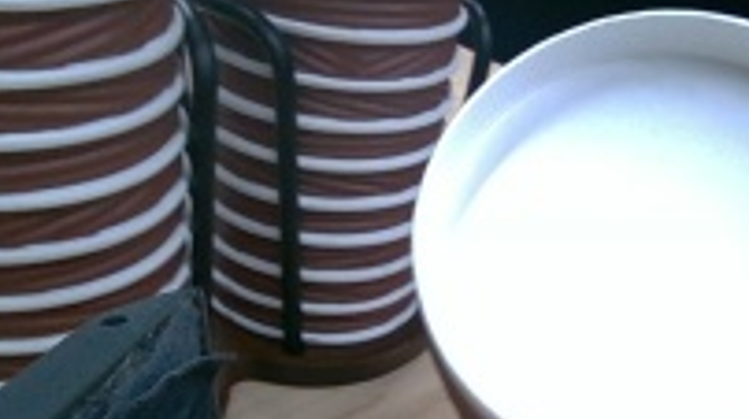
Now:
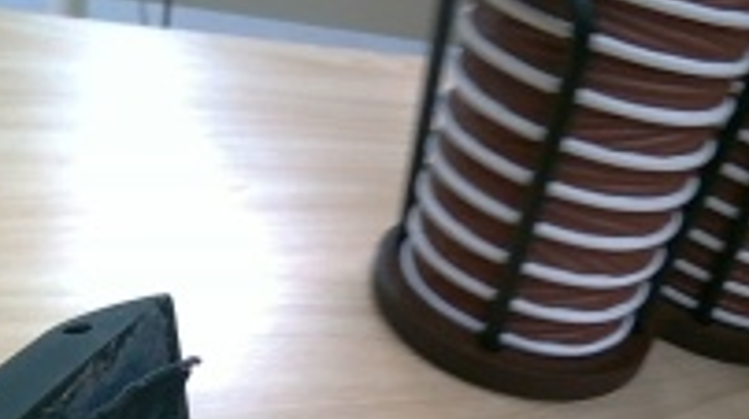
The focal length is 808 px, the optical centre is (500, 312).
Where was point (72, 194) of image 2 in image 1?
out of view
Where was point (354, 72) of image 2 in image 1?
out of view
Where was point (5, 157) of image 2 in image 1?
out of view
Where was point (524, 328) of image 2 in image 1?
out of view
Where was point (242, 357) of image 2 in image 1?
out of view
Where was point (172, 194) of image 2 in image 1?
out of view
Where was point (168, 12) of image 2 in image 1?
out of view
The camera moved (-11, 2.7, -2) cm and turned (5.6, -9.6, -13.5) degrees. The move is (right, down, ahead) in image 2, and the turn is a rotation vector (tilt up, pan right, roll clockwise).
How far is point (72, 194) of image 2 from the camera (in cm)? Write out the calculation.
In image 1: out of view, so can't triangulate
Estimated depth ≈ 28.6 cm
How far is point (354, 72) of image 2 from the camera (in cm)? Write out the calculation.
In image 1: out of view, so can't triangulate
Estimated depth ≈ 47.9 cm
